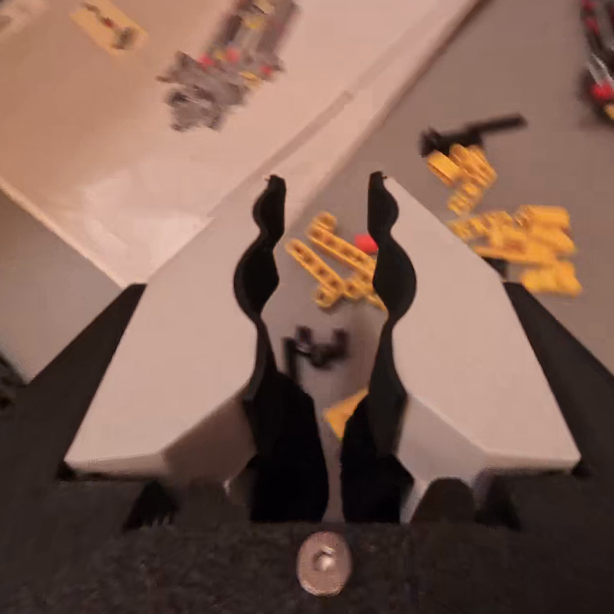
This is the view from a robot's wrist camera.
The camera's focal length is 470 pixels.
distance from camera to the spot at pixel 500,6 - 24 centimeters.
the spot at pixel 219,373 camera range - 8 centimeters.
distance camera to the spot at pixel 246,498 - 20 centimeters.
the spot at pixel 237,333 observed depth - 9 centimeters.
